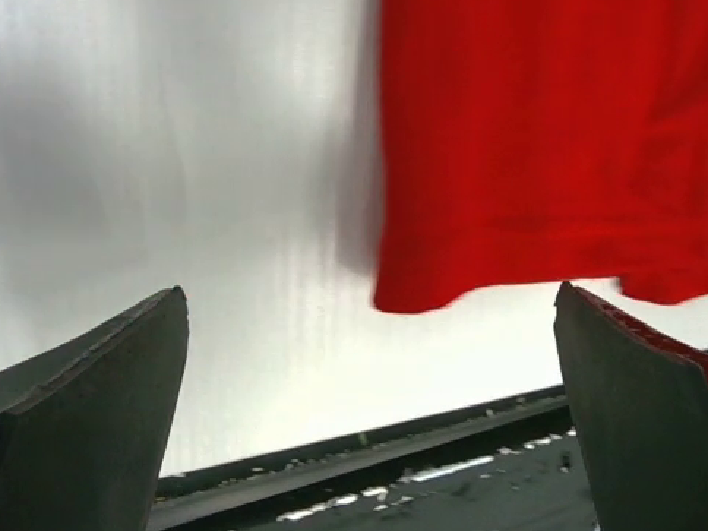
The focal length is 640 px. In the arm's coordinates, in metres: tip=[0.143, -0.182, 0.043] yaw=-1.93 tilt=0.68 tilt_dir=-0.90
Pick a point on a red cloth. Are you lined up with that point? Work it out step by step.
Red cloth: pixel (639, 19)
Where the gripper would land, going straight down: (322, 254)
Error right in the picture ≈ 0.102 m
Error up in the picture ≈ 0.065 m
Picture right, in the arm's axes = (cos(yaw), sin(yaw)) = (cos(-1.93), sin(-1.93)) = (-0.352, -0.936)
Picture up, in the arm's axes = (-sin(yaw), cos(yaw)) = (0.936, -0.352)
Move = error right · picture right + error up · picture up = 0.102 · (-0.352, -0.936) + 0.065 · (0.936, -0.352) = (0.025, -0.118) m
Target = tip + move = (0.143, -0.182) + (0.025, -0.118) = (0.168, -0.300) m
Distance to move = √(0.025² + (-0.118)²) = 0.121 m
Lined up (within 0.02 m)? 0.121 ≥ 0.02, so no
